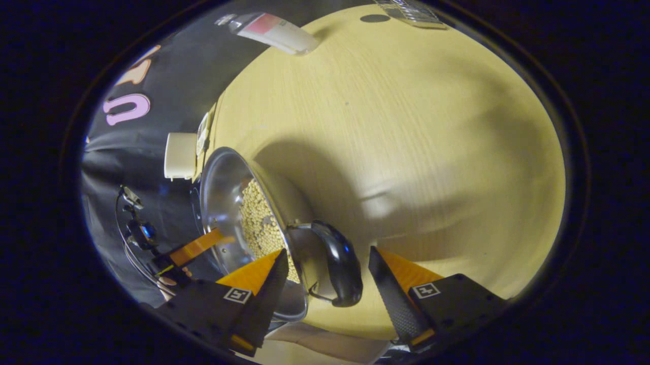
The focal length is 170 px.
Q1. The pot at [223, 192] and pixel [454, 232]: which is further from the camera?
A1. The pot at [223, 192]

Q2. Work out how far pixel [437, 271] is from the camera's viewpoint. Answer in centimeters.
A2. 11.6 centimeters

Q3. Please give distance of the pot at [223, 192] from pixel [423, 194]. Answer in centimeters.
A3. 31.0 centimeters

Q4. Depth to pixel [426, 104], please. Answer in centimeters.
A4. 11.3 centimeters

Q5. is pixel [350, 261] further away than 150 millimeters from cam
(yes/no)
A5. No

